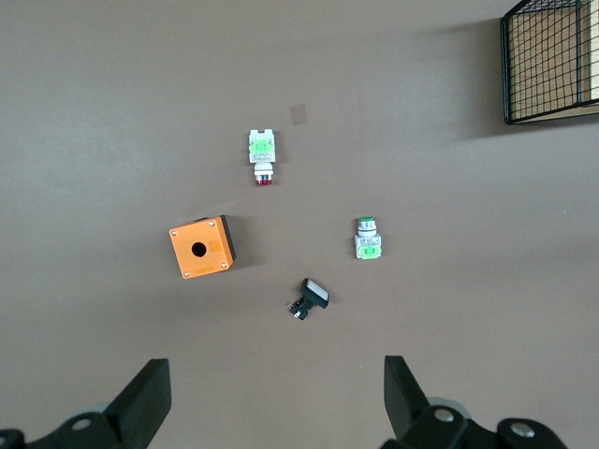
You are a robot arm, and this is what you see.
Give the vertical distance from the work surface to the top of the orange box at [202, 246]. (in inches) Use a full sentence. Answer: The top of the orange box at [202, 246] is 2.3 inches above the work surface.
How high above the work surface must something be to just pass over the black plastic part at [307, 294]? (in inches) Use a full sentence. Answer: The top of the black plastic part at [307, 294] is 1.2 inches above the work surface.
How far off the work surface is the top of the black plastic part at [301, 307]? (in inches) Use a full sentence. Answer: The top of the black plastic part at [301, 307] is 0.7 inches above the work surface.
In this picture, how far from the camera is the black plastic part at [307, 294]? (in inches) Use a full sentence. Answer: Along the camera's viewing axis, the black plastic part at [307, 294] is 22.5 inches out.
